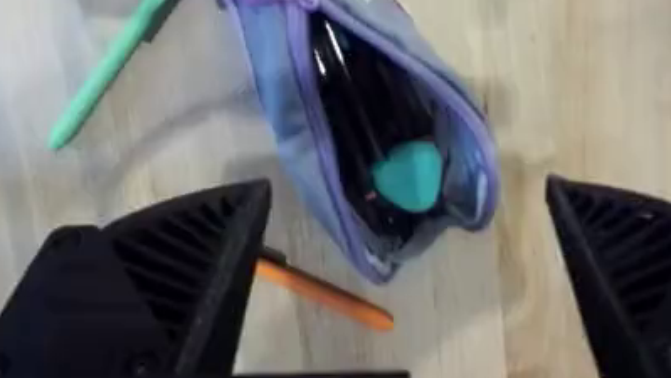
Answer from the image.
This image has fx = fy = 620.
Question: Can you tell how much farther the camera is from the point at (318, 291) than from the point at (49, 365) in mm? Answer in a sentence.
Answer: From the viewpoint, the point at (318, 291) is farther than the point at (49, 365) by approximately 280 mm.

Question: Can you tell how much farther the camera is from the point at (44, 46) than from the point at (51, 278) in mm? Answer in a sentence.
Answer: From the viewpoint, the point at (44, 46) is farther than the point at (51, 278) by approximately 228 mm.

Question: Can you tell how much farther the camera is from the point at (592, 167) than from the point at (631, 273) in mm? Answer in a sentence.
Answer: From the viewpoint, the point at (592, 167) is farther than the point at (631, 273) by approximately 260 mm.

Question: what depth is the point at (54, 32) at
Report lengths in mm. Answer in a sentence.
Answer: The camera sees the point at (54, 32) at a depth of 367 mm.

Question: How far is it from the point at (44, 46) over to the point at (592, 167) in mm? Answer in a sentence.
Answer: The distance from the point at (44, 46) to the point at (592, 167) is 346 mm.

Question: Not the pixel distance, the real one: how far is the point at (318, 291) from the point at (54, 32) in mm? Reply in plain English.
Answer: Straight-line distance, the point at (318, 291) to the point at (54, 32): 218 mm.

